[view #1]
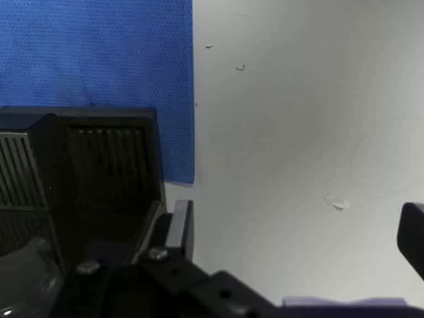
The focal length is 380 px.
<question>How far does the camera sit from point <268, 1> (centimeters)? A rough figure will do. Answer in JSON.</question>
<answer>{"answer_cm": 34}</answer>
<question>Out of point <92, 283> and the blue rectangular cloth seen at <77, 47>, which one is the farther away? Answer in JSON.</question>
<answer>{"answer": "blue rectangular cloth seen at <77, 47>"}</answer>
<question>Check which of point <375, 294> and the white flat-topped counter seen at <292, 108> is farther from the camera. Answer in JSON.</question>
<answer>{"answer": "point <375, 294>"}</answer>
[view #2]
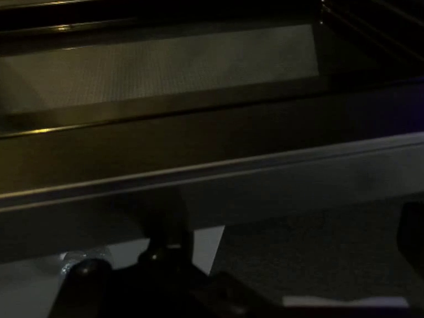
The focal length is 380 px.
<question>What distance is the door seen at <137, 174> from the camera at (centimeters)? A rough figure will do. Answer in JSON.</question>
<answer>{"answer_cm": 11}</answer>
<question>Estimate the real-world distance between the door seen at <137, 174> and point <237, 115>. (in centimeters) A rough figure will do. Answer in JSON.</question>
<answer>{"answer_cm": 4}</answer>
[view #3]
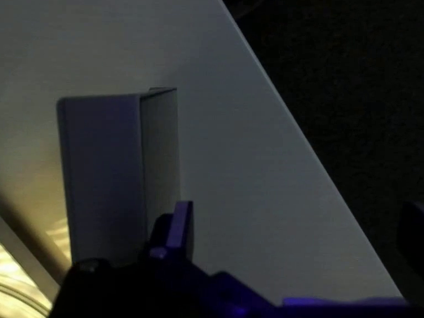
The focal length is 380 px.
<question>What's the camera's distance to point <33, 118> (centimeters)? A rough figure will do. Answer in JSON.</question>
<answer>{"answer_cm": 37}</answer>
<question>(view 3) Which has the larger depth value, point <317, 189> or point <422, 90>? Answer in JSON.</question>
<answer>{"answer": "point <422, 90>"}</answer>
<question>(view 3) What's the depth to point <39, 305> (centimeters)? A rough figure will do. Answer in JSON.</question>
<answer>{"answer_cm": 37}</answer>
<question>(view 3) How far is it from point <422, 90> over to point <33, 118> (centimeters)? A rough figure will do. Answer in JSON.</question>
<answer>{"answer_cm": 137}</answer>
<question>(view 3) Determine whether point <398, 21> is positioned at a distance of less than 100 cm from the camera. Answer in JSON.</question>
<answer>{"answer": false}</answer>
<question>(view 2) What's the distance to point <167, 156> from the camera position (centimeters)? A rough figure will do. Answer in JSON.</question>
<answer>{"answer_cm": 11}</answer>
